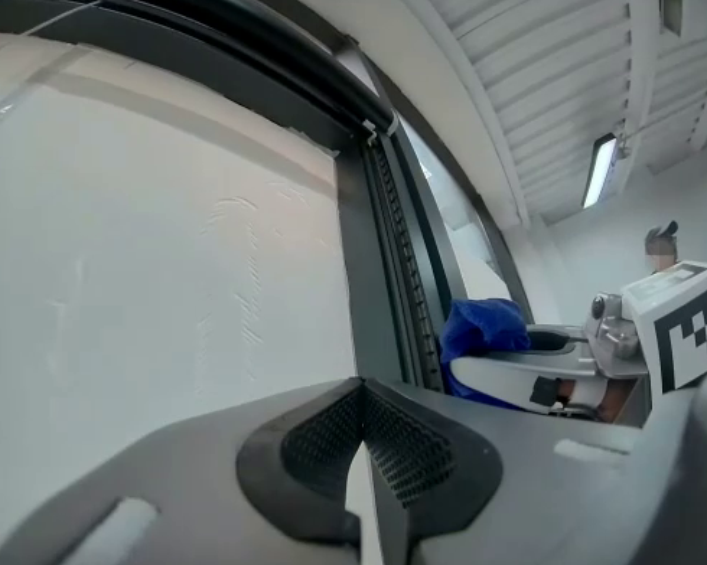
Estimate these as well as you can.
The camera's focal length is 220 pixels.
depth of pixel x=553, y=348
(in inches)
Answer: 5.4 in
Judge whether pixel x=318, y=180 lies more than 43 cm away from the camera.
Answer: no
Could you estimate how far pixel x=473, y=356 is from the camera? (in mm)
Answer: 131 mm
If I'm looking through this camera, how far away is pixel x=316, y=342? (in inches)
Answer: 7.7 in
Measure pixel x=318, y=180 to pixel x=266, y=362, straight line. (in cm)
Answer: 23.5 cm
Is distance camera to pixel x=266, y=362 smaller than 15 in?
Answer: yes
